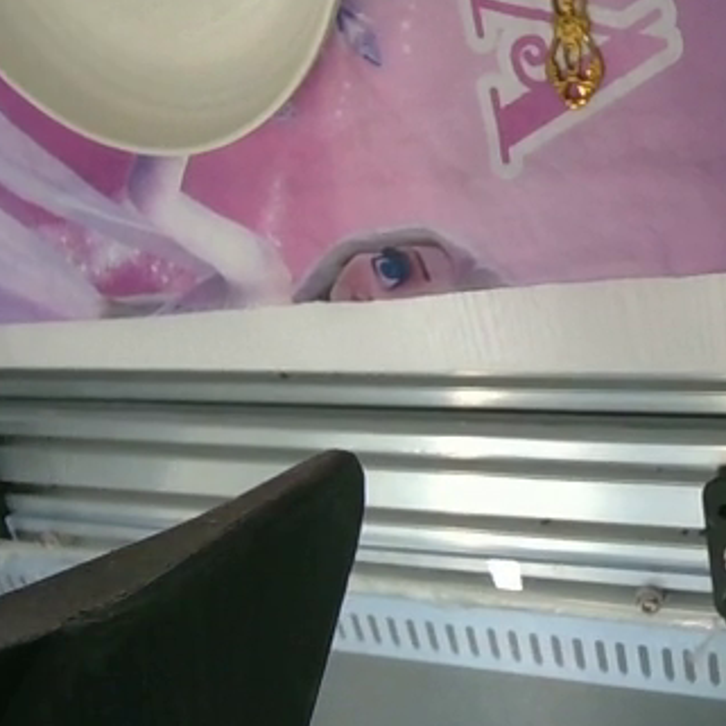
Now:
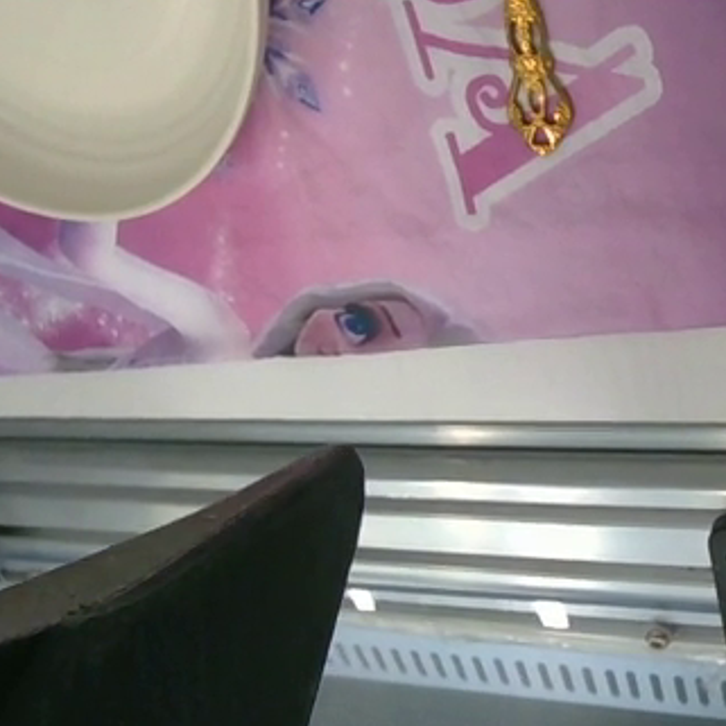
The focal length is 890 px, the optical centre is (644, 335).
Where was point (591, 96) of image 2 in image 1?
[620, 55]
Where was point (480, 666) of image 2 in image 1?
[473, 636]
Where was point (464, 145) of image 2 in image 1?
[505, 100]
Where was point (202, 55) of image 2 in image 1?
[283, 12]
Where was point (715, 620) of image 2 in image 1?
[705, 584]
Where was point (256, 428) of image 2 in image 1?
[284, 379]
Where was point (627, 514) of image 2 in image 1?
[626, 471]
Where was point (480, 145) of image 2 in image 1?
[519, 100]
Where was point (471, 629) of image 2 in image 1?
[468, 594]
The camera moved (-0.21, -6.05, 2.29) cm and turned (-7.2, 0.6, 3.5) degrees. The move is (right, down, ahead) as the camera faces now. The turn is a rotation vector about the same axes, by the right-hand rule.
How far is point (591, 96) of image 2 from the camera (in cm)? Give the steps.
In image 1: (620, 55)
Lens distortion: small
Without the rotation = (620, 55) rotated by (7.2, -0.6, -3.5) degrees = (588, -71)
Disparity in y = -71 - 96 = -167 px
Pixels from centre = -71 - 335 = -406 px
Depth = (focal length * move down - pixels from centre * move ahead) / disparity = (890 * (-6.05) - (-406) * 2.29) / (-167) = (-5384.5 - (-929.74)) / (-167) = -4454.76 / (-167) = 26.7 cm
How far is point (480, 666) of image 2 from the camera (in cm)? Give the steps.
In image 1: (473, 636)
Lens distortion: small
Without the rotation = (473, 636) rotated by (7.2, -0.6, -3.5) degrees = (484, 526)
Disparity in y = 526 - 666 = -140 px
Pixels from centre = 526 - 335 = 191 px
Depth = (focal length * move down - pixels from centre * move ahead) / disparity = (890 * (-6.05) - 191 * 2.29) / (-140) = (-5384.5 - 437.39) / (-140) = -5821.89 / (-140) = 41.6 cm
